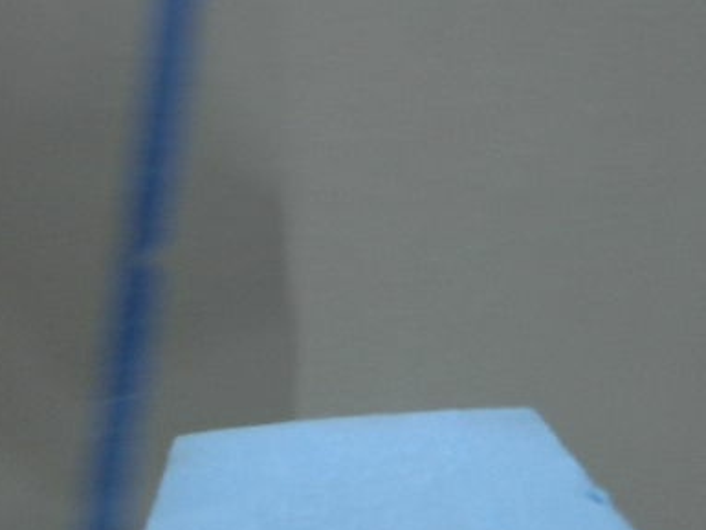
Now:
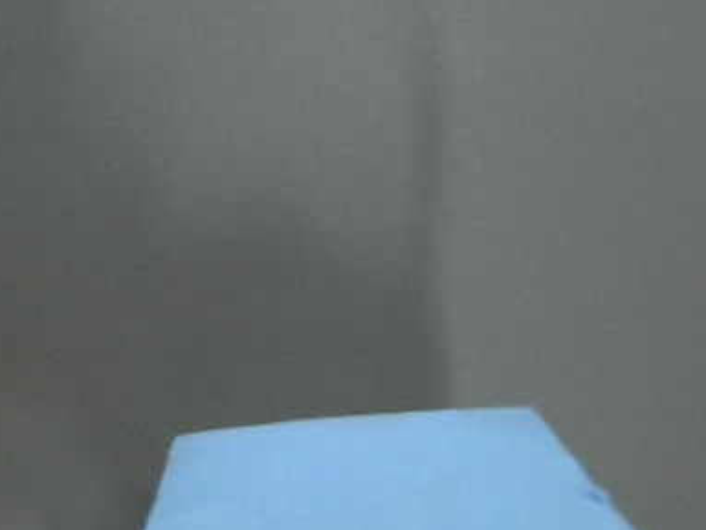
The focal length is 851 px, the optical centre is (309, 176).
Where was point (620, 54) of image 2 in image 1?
out of view
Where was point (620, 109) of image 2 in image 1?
out of view
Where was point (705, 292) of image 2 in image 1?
out of view
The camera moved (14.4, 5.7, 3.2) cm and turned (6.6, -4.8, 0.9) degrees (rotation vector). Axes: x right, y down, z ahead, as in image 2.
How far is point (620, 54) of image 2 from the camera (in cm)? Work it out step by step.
Match in image 1: out of view, so can't triangulate
Depth by eye ≈ 20.9 cm
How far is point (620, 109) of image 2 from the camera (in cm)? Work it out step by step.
Match in image 1: out of view, so can't triangulate
Depth by eye ≈ 20.8 cm
